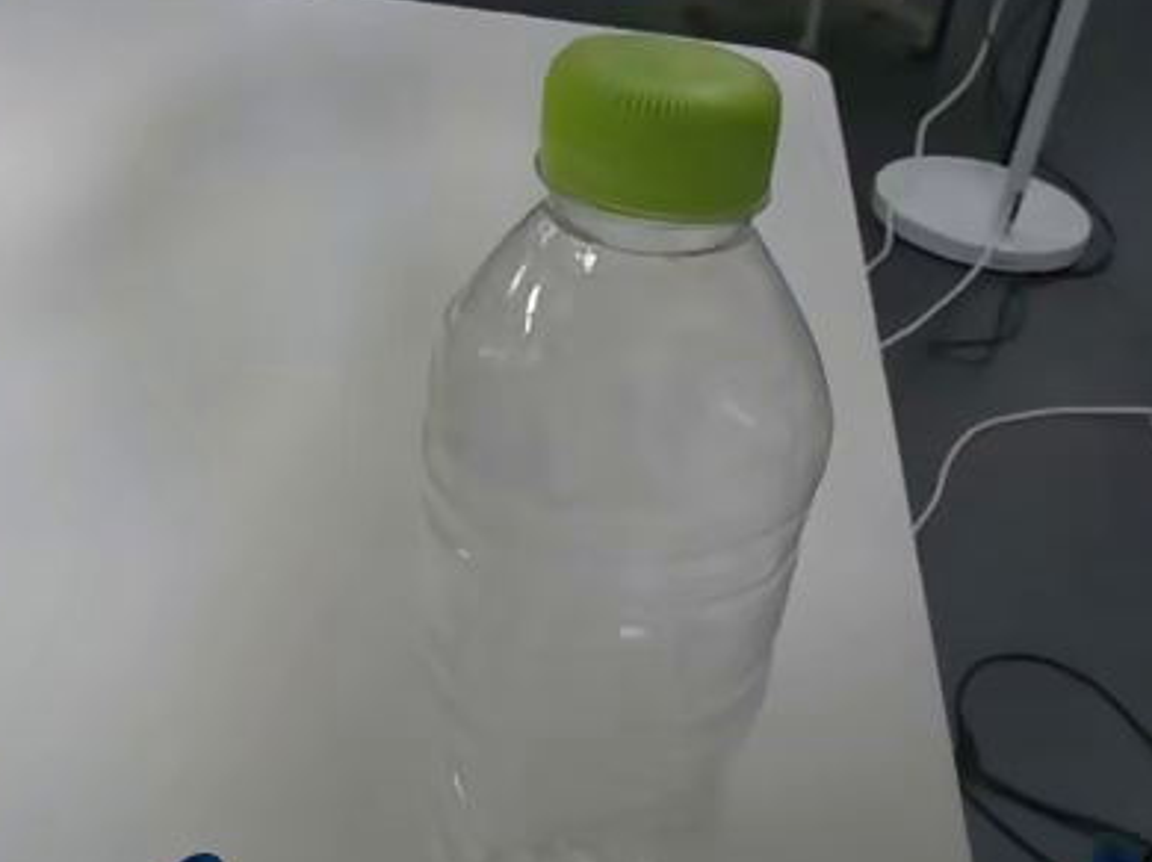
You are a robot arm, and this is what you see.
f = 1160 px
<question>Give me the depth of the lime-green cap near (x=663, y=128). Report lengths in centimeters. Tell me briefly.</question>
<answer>The lime-green cap near (x=663, y=128) lies at roughly 14.2 cm from the camera.</answer>
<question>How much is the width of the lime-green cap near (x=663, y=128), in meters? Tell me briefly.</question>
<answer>The true width of the lime-green cap near (x=663, y=128) is 0.030 m.</answer>
